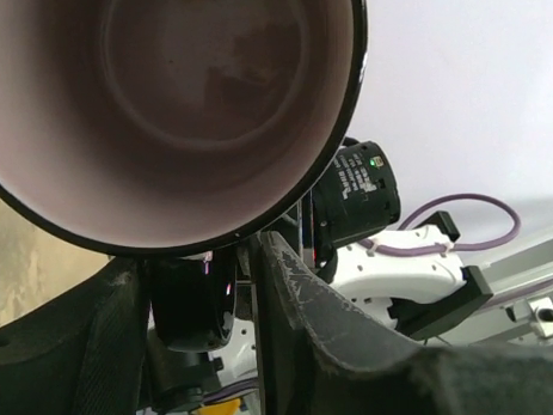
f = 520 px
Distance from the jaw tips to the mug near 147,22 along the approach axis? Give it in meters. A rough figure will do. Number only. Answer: 0.05
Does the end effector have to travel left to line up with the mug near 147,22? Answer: Yes.
